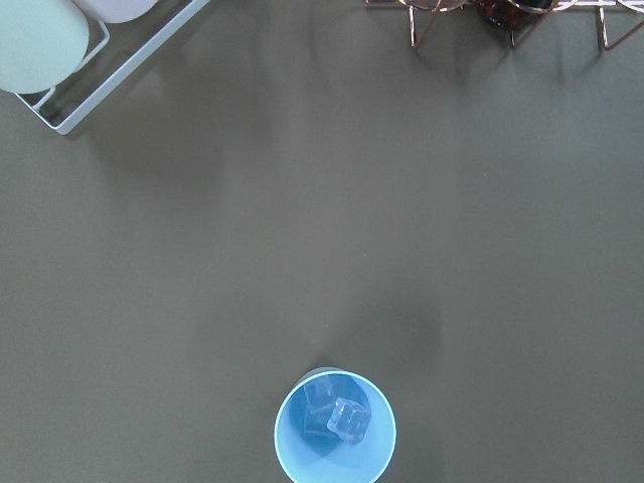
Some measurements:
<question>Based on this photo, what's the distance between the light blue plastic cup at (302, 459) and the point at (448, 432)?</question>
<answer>Taking depth into account, the light blue plastic cup at (302, 459) and the point at (448, 432) are 12.7 centimeters apart.</answer>
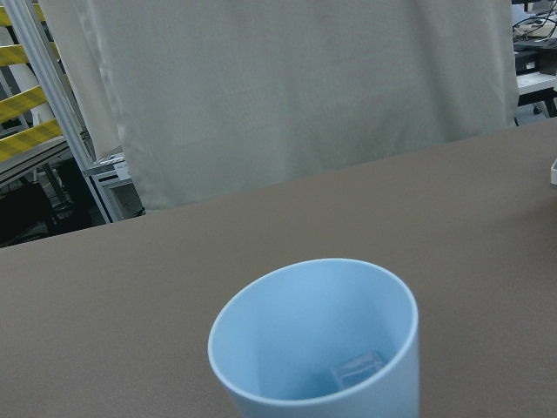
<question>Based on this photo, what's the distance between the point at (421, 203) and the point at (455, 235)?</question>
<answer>Taking depth into account, the point at (421, 203) and the point at (455, 235) are 7.1 centimeters apart.</answer>
